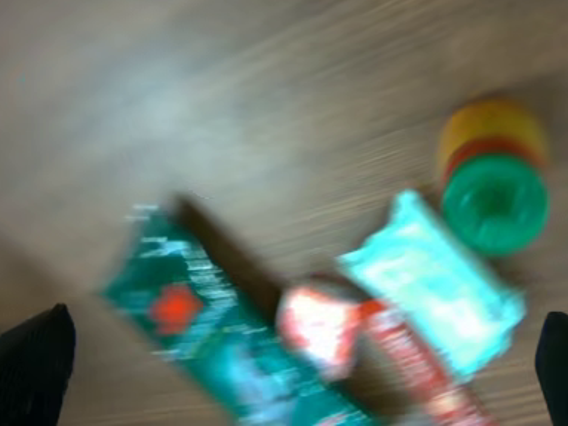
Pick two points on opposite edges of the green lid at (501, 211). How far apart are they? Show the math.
True size ≈ 5.3 cm
Opposite edges: (468, 160), (524, 246)
Size in the image = √((524 − 468)² + (246 − 160)²) = 103 px
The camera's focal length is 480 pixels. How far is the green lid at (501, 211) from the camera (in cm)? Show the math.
Depth = focal length × true size / size in the image = 480 × 5.3 / 103 = 24.7 cm
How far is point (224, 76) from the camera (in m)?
0.395
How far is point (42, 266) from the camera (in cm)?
51.0
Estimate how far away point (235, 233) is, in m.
0.422
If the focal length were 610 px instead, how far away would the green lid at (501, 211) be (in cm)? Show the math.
Depth = focal length × true size / size in the image = 610 × 5.3 / 103 = 31.4 cm
